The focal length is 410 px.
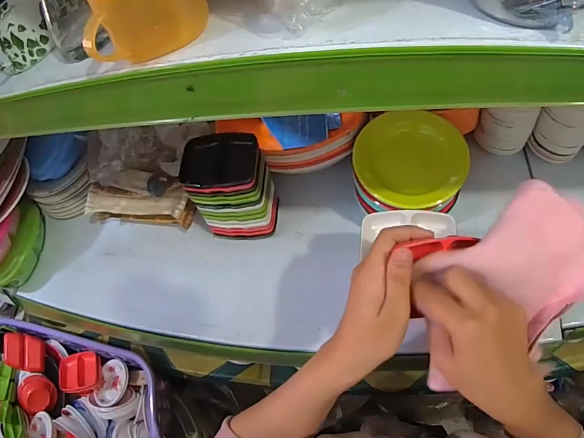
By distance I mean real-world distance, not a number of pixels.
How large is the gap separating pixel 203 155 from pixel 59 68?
22.4 cm

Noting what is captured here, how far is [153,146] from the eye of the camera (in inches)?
21.27

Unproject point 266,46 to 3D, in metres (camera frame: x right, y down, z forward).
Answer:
(-0.019, -0.110, 0.244)

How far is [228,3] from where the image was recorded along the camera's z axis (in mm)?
290

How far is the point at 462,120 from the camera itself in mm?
539

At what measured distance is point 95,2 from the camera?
22.2 cm

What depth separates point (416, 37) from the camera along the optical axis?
220mm

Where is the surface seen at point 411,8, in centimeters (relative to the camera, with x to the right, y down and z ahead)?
(8.0, -14.4, 24.2)

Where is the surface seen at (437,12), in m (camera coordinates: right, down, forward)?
(0.097, -0.139, 0.235)

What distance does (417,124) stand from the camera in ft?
1.54

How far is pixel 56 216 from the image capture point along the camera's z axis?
0.68m

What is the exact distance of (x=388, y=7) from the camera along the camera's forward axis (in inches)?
9.71

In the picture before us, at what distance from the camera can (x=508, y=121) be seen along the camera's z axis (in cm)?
49.5

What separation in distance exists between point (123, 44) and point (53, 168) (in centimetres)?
43.6

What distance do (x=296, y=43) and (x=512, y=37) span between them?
0.14 metres

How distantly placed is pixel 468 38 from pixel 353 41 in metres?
0.07

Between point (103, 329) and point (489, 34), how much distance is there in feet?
2.65
